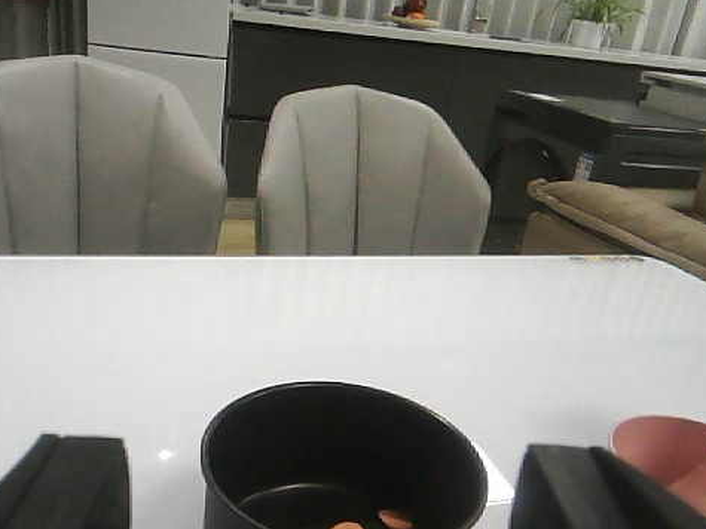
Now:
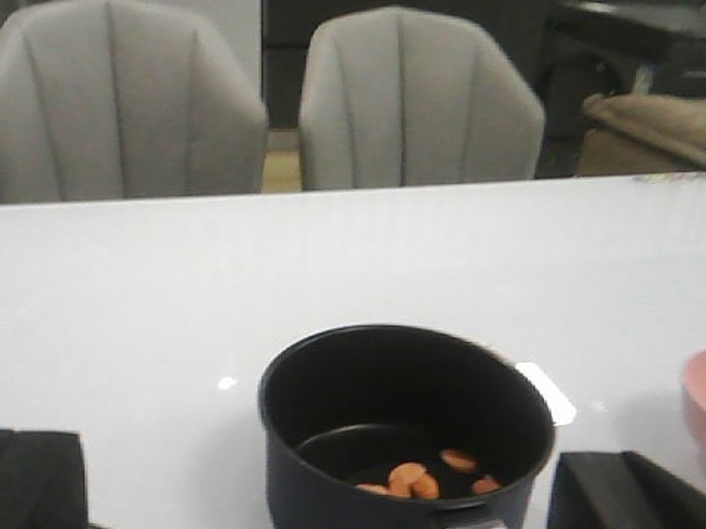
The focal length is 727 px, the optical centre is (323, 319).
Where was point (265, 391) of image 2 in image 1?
[209, 443]
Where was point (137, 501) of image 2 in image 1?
out of view
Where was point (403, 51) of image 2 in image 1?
[359, 128]
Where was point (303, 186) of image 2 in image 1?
[258, 252]
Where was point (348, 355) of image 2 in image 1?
[292, 413]
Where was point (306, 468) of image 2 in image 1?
[246, 521]
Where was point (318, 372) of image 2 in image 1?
[262, 428]
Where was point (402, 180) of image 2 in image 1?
[354, 250]
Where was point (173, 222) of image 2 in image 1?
[126, 278]
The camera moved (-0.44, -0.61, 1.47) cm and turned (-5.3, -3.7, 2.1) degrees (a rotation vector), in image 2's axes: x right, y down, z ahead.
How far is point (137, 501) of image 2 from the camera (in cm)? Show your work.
Same point in image 1: out of view, so can't triangulate
Estimated depth ≈ 46.5 cm
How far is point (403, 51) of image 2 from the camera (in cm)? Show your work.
Same point in image 1: (359, 128)
Lens distortion: small
Corrected for the turn = (359, 128) rotated by (5.3, 3.7, -2.1) degrees = (400, 51)
Parallax in x = 400 - 403 = -3 px, too small to triangulate
Estimated depth ≈ 139.1 cm
